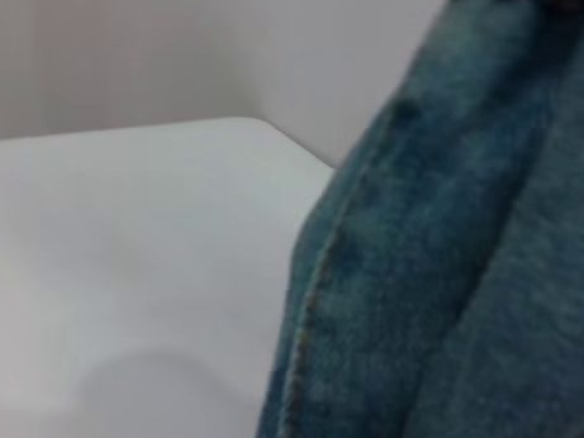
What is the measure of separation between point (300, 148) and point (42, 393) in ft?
1.17

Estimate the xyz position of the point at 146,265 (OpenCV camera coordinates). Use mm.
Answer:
(-91, 29, 481)

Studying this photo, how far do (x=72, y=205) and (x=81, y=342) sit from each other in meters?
0.16

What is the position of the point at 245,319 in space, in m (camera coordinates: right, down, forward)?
(-0.027, 0.057, 0.438)

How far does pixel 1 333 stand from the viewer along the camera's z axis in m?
0.41

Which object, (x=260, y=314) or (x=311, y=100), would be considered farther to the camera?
(x=311, y=100)

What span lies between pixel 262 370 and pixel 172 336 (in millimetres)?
56

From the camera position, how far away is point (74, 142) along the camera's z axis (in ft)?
2.12

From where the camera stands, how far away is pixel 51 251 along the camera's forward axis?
0.49m

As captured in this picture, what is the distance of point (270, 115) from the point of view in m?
0.71

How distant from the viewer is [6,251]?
19.03 inches

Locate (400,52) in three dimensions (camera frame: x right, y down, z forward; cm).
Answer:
(7.6, -11.6, 53.0)

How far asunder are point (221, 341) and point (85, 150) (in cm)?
28.2

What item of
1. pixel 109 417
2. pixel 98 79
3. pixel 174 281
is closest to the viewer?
pixel 109 417

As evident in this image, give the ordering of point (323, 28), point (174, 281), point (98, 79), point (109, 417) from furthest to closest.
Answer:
point (98, 79), point (323, 28), point (174, 281), point (109, 417)

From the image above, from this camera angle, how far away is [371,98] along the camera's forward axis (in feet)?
1.88

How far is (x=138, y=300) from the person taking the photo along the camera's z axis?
446mm

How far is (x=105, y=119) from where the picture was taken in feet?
3.21

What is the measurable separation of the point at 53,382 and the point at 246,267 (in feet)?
0.49

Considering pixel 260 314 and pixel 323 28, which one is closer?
pixel 260 314

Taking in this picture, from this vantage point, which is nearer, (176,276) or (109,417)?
(109,417)

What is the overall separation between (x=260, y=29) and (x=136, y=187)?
0.21m

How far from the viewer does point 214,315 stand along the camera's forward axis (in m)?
0.44
